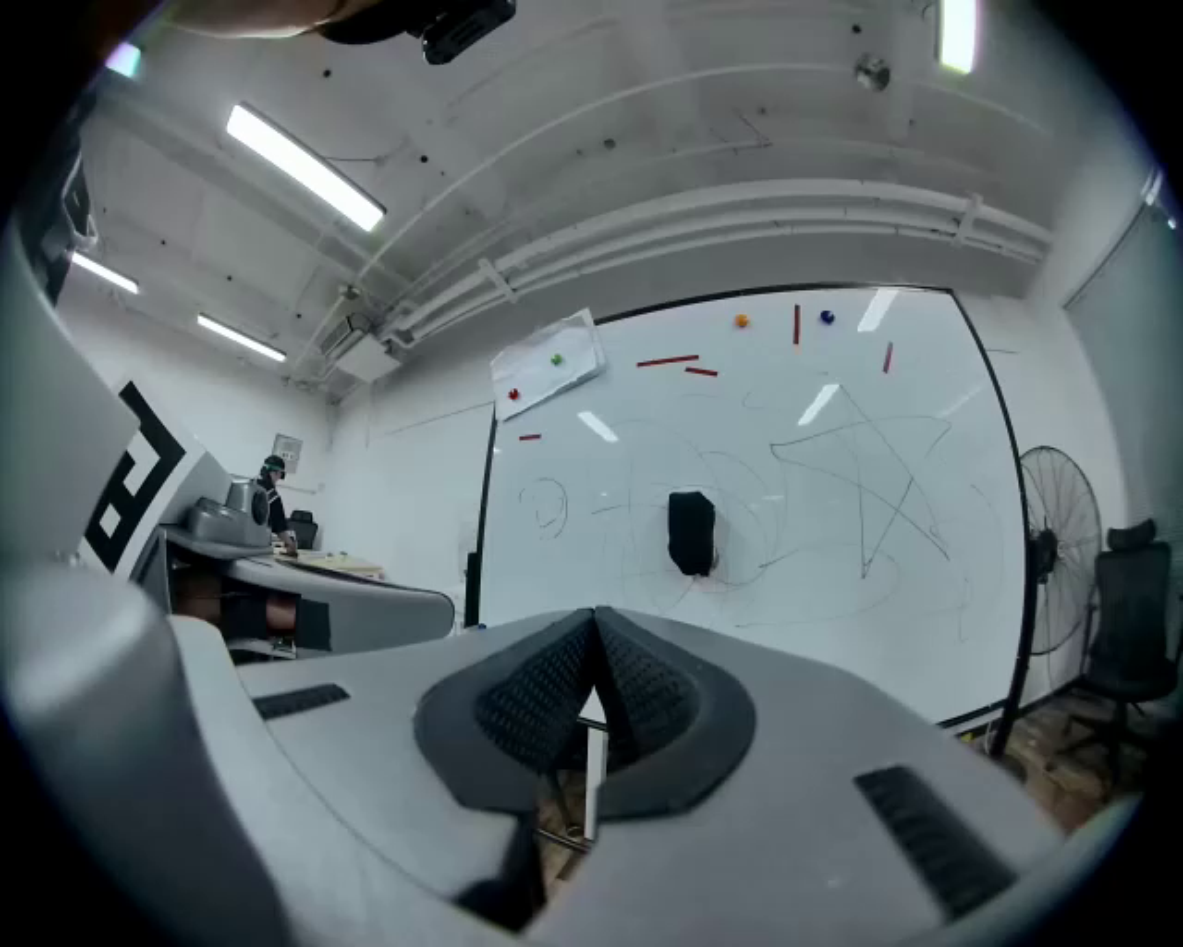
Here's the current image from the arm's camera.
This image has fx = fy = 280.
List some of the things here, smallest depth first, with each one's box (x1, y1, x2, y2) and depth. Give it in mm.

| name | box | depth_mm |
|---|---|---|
| black whiteboard eraser | [667, 490, 715, 575] | 420 |
| white paper sheet | [492, 309, 606, 420] | 668 |

